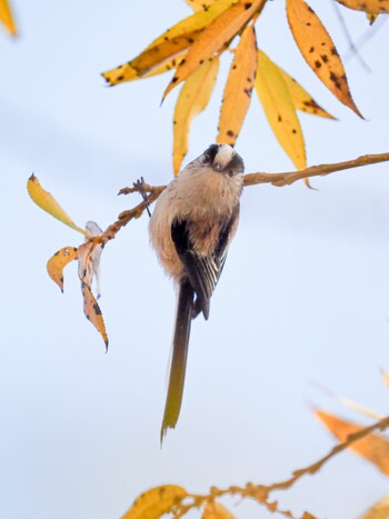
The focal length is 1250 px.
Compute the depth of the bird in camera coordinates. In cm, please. ~61.9 centimeters.
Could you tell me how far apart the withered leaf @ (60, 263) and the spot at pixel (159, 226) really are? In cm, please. ~12.8 centimeters.
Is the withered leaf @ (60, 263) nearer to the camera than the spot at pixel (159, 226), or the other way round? The withered leaf @ (60, 263).
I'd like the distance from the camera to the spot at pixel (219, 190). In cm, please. ~63.1 centimeters.
